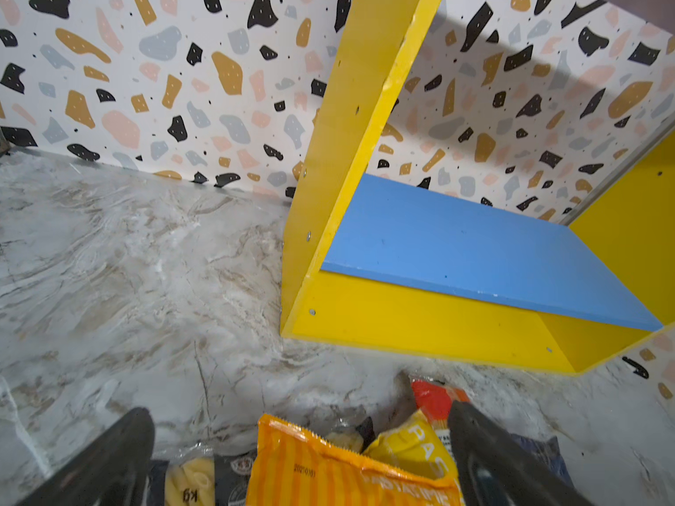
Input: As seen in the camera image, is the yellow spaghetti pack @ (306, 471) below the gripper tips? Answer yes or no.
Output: yes
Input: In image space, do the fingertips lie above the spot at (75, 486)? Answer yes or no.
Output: yes
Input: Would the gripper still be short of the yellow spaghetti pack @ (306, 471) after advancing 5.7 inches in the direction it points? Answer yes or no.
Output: no
